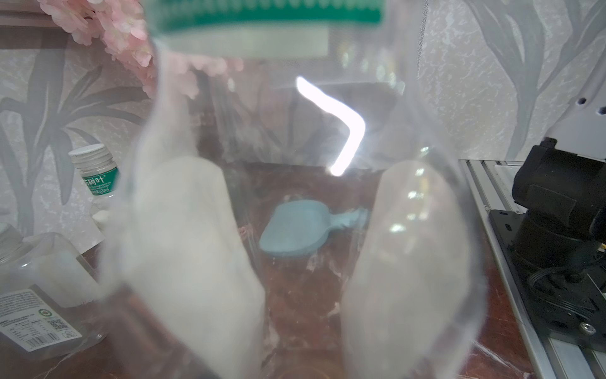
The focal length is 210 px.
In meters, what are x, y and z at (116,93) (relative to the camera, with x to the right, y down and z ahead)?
(-0.442, -0.212, 0.503)

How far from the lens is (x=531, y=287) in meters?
0.25

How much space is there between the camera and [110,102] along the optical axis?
49.4 cm

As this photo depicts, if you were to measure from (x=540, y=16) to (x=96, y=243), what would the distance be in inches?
39.60

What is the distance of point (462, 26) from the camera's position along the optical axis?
0.43 metres

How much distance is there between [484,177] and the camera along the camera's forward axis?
18.68 inches

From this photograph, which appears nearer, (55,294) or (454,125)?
(55,294)

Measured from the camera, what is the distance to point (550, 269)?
255 millimetres

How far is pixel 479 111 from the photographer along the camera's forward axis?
490mm

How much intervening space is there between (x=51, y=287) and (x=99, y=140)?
0.37 m

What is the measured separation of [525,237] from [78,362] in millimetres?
576

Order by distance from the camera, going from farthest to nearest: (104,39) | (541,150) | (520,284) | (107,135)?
1. (107,135)
2. (104,39)
3. (520,284)
4. (541,150)

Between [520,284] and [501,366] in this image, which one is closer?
[501,366]

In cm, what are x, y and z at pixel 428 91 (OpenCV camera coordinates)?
(30.4, -21.8, 50.9)

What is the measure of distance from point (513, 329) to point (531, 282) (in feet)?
0.21

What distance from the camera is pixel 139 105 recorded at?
1.801 feet

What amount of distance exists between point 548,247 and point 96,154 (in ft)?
1.93

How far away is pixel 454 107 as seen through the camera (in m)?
0.51

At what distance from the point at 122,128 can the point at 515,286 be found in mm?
796

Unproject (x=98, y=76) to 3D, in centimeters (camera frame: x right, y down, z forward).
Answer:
(-45.3, -23.4, 47.0)

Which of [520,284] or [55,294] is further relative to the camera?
[520,284]

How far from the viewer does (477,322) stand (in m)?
0.24

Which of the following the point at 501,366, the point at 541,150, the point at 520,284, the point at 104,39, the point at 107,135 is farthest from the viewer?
the point at 107,135
